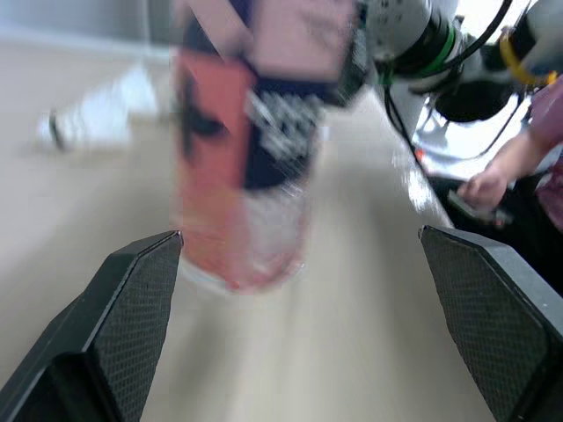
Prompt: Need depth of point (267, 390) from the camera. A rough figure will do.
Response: 7 inches

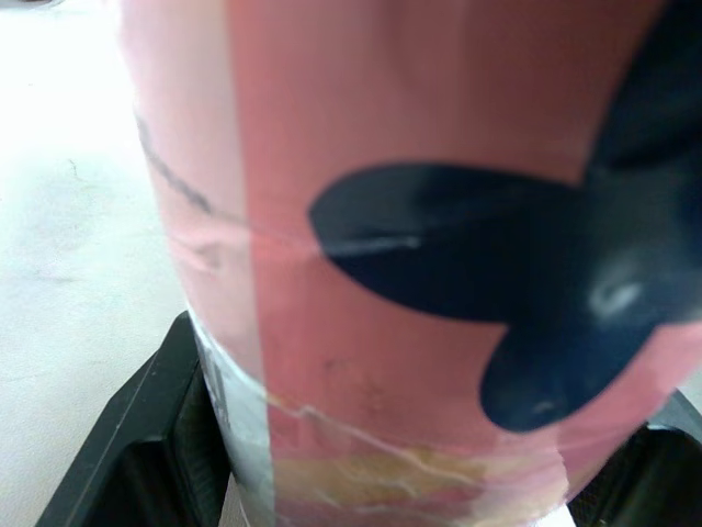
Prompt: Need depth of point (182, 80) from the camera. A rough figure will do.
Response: 2 inches

